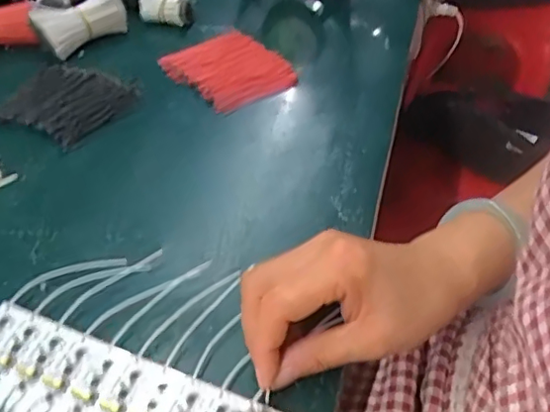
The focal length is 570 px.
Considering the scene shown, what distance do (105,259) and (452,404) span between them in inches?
9.40

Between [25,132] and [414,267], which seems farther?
[25,132]

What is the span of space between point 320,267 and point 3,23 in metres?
0.444

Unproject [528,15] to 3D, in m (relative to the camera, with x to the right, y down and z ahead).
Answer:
(0.563, -0.422, 1.287)

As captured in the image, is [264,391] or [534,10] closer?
[264,391]

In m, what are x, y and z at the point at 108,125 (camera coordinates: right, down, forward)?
(-0.143, -0.069, 0.494)

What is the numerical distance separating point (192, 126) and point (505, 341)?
0.977 ft

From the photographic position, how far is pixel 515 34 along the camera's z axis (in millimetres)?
1301

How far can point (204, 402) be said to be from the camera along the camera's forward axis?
310mm

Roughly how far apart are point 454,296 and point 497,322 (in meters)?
0.057

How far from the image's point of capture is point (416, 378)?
14.22 inches

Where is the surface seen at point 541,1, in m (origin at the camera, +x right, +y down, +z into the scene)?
(0.589, -0.451, 1.282)

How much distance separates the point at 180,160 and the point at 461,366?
270 mm

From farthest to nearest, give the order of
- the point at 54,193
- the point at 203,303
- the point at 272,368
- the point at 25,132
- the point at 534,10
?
the point at 534,10 → the point at 25,132 → the point at 54,193 → the point at 203,303 → the point at 272,368

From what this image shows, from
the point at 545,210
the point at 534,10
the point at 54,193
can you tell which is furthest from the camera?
the point at 534,10

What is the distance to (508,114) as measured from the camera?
2.724ft

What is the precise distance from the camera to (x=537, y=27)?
1.300 meters

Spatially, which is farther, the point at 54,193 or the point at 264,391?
the point at 54,193

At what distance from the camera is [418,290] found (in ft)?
1.011

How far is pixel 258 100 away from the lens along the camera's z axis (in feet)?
1.702

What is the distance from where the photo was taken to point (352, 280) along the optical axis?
0.953ft

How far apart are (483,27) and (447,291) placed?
3.674 feet

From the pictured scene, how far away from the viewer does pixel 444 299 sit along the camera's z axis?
1.035 ft
